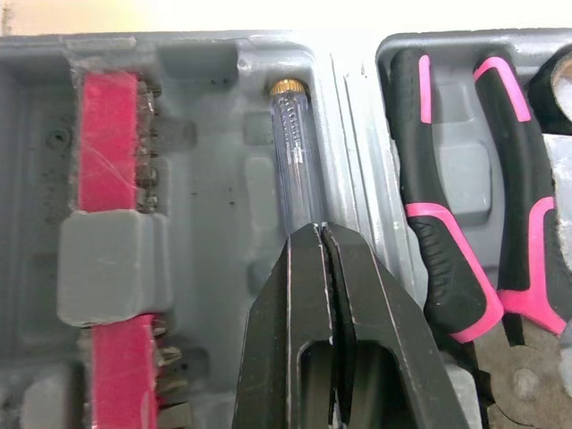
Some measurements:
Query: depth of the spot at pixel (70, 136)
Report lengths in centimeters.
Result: about 11 cm
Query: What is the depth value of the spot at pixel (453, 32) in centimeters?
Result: about 12 cm
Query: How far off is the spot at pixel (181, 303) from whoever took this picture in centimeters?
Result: about 10 cm
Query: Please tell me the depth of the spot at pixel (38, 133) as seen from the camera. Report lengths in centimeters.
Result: about 11 cm
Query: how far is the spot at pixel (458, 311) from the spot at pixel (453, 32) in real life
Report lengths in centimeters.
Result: about 9 cm
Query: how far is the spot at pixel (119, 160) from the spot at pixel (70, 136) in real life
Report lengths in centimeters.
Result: about 3 cm
